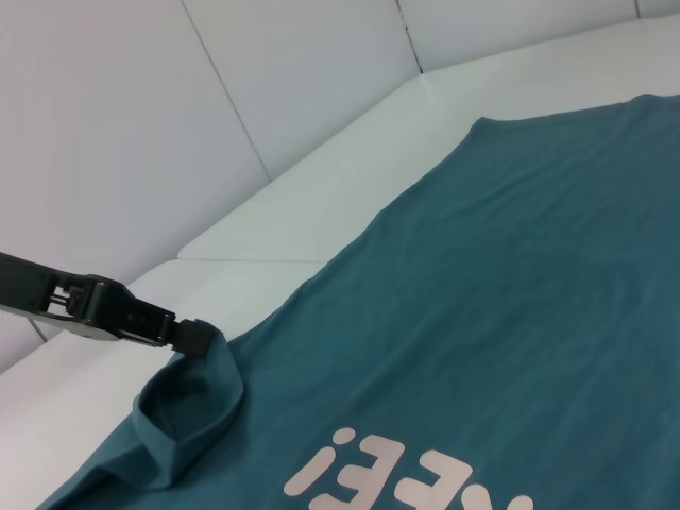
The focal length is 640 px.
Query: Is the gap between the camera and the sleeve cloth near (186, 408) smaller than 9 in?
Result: no
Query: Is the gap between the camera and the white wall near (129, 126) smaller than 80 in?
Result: yes
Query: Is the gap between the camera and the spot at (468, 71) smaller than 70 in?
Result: yes
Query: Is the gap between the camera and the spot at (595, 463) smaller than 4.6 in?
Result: no
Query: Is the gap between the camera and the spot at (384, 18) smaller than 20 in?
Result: no
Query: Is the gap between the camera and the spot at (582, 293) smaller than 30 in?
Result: yes
